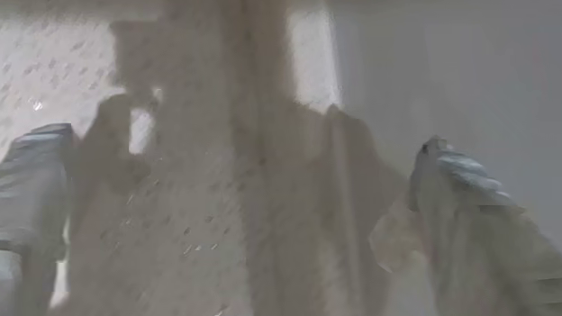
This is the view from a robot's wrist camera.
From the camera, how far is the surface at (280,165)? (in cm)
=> About 24.2 cm.
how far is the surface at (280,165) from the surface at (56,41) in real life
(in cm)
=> Somewhere around 10.3 cm.
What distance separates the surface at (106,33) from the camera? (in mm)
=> About 232 mm from the camera.
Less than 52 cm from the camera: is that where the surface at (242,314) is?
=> yep
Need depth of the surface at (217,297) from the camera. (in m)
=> It's roughly 0.229 m from the lens.
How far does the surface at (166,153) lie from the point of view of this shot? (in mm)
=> Around 233 mm.
